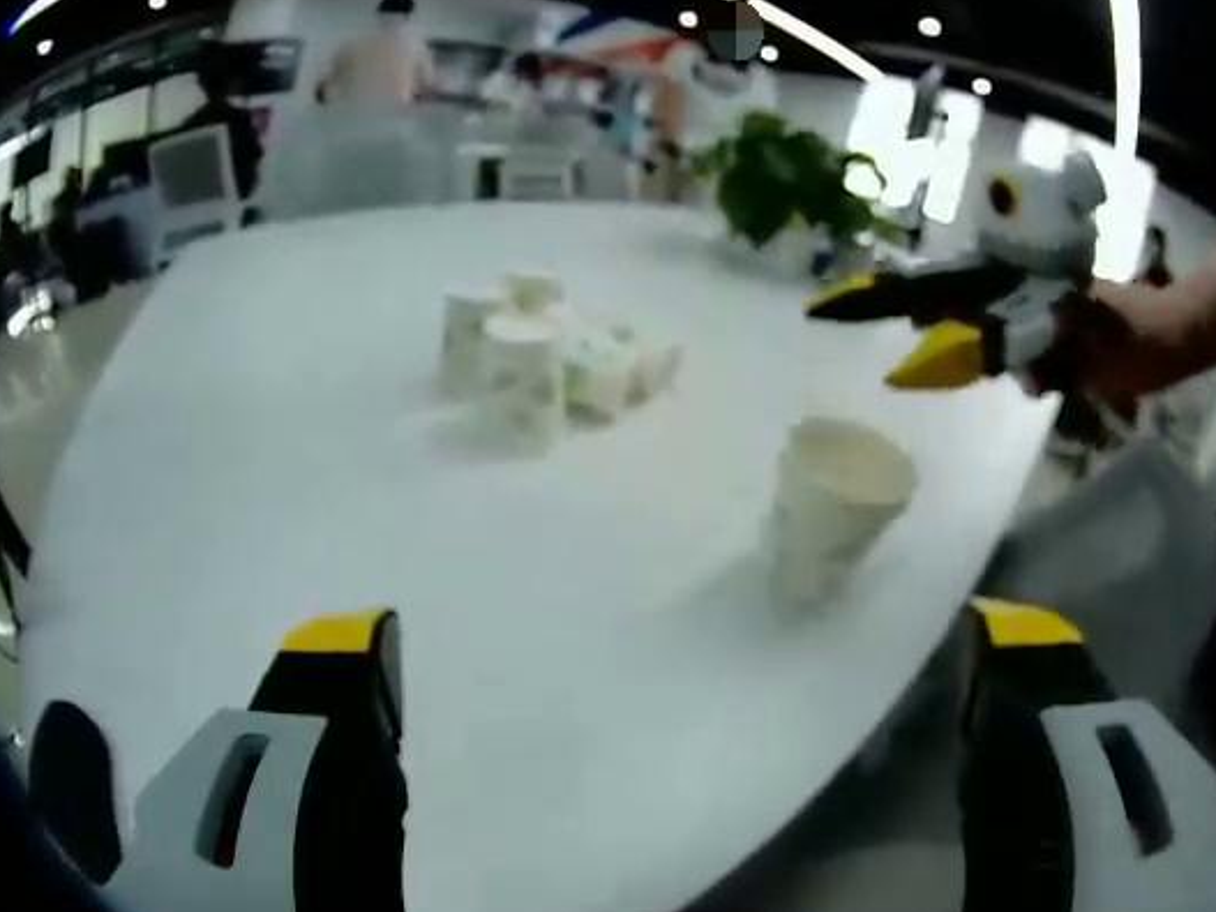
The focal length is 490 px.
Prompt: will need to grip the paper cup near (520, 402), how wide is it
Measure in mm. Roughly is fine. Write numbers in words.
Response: fifty millimetres

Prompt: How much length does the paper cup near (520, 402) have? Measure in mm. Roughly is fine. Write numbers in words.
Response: ninety-one millimetres

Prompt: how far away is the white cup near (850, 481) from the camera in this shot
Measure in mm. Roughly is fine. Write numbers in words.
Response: two hundred twenty-four millimetres

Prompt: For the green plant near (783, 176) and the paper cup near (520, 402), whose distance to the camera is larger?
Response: the green plant

